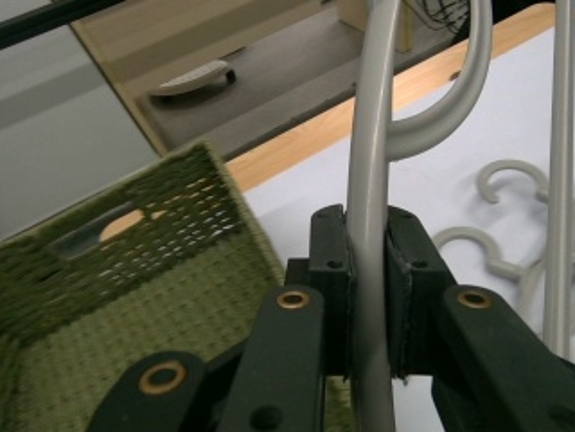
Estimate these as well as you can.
> So how far away from us is the surface at 38,247 in this picture?
A. 68.4 centimetres
B. 35.4 centimetres
B
> So how far away from us is the surface at 403,103 in this picture?
A. 52.5 centimetres
B. 34.3 centimetres
C. 22.5 centimetres
A
> So how far away from us is the surface at 0,263 in this picture?
A. 60.1 centimetres
B. 35.0 centimetres
B
> So how far away from us is the surface at 514,297 in this picture?
A. 51.4 centimetres
B. 10.5 centimetres
C. 30.3 centimetres
D. 17.8 centimetres
C
> So how far away from us is the surface at 15,206 in this picture?
A. 488.5 centimetres
B. 73.3 centimetres
C. 138.0 centimetres
D. 259.6 centimetres
C
> So how far away from us is the surface at 548,152 in this picture?
A. 82.1 centimetres
B. 39.0 centimetres
C. 172.9 centimetres
D. 18.5 centimetres
B
> Using depth, how far is the surface at 38,247 from the surface at 514,297?
A. 40.5 centimetres
B. 20.2 centimetres
A
